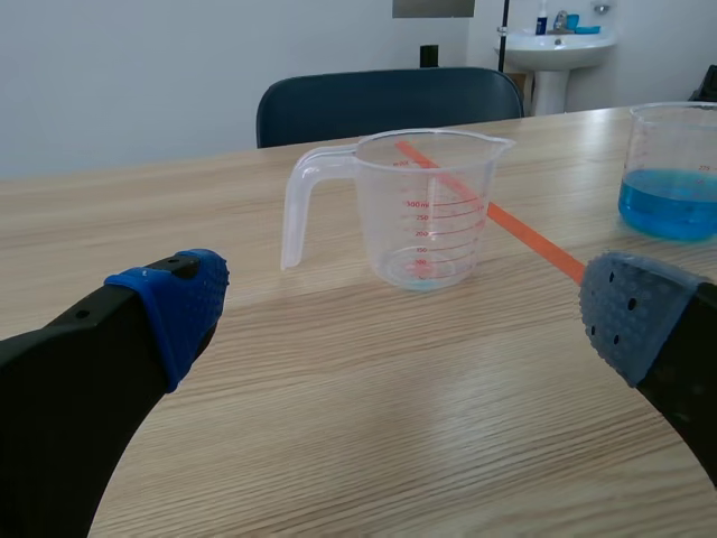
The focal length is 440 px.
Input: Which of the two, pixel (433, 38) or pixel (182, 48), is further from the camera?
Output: pixel (433, 38)
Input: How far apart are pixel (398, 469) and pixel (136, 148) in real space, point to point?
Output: 1.50m
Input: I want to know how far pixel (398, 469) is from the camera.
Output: 0.18m
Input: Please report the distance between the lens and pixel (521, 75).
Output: 2.47m
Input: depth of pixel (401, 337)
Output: 0.25m
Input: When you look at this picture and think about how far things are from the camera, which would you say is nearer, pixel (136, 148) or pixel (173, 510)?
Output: pixel (173, 510)
